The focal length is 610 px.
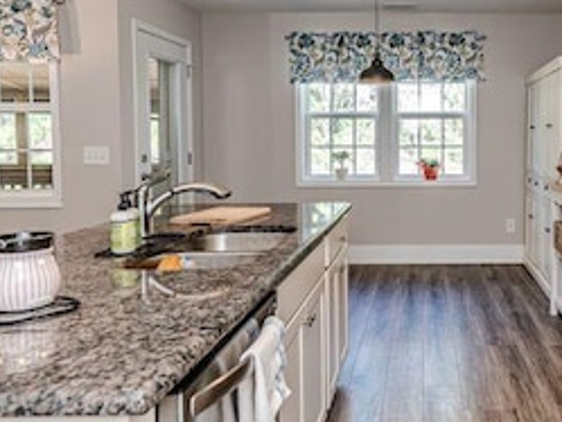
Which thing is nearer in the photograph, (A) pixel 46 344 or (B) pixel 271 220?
(A) pixel 46 344

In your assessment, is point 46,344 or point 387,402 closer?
point 46,344

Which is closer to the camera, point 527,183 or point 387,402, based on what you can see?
point 387,402

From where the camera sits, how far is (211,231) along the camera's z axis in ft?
8.56

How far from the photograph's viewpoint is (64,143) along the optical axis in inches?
189

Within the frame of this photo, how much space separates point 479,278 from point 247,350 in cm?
418

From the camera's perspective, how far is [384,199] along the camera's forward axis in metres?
5.98

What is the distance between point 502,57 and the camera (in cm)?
550

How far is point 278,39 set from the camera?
6.00 meters

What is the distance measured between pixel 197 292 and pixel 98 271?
0.44m

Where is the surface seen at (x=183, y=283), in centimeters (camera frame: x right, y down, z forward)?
(-21, 17, 160)

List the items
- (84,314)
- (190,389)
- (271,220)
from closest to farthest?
(190,389)
(84,314)
(271,220)

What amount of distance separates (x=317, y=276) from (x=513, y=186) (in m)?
3.88

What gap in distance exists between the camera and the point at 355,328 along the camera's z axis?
408 cm

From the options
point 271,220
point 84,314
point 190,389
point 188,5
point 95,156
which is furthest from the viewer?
point 188,5

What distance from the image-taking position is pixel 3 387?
3.36 ft

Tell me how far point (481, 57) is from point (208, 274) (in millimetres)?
4625

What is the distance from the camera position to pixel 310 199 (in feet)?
20.1

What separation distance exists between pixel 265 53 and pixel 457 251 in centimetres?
271

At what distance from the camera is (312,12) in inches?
228

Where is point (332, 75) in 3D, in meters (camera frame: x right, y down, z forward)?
(0.53, -1.32, 5.83)

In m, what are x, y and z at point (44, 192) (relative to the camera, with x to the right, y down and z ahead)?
(-1.61, -0.16, 4.92)

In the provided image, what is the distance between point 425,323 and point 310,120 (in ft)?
8.93
